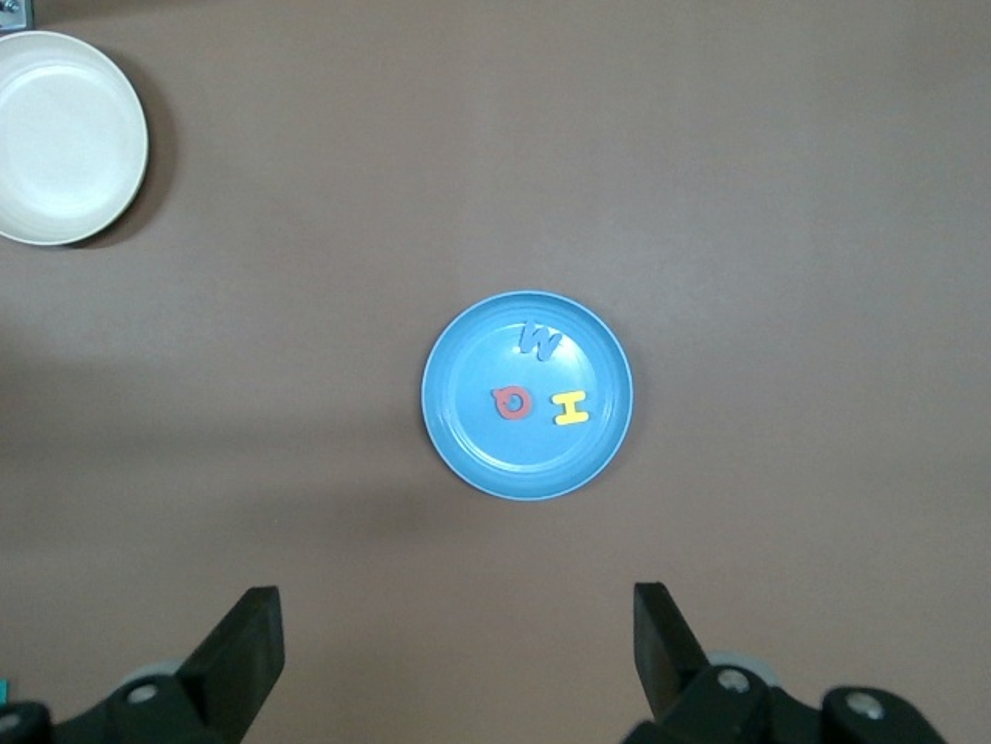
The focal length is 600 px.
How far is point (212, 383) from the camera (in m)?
0.596
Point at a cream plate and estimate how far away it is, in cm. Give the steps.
Pixel: (62, 140)
Edges: (75, 37), (75, 242)
Apparent size = 242 - 37 = 205 px
Real size ≈ 19.2 cm
Distance = focal length × real size / apparent size = 600 × 19.2 / 205 = 56.2 cm
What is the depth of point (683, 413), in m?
0.582
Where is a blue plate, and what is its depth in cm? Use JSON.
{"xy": [466, 363], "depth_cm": 57.8}
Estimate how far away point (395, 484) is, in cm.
59.5
